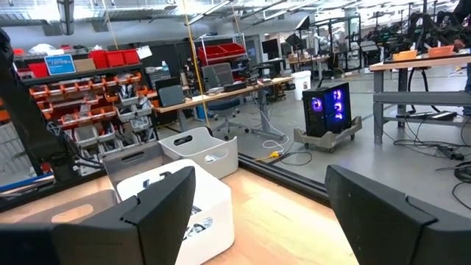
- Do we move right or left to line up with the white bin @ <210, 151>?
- Left
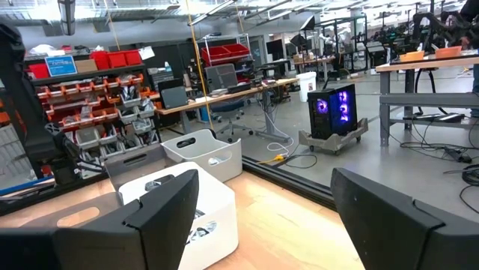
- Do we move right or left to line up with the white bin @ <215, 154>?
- Left
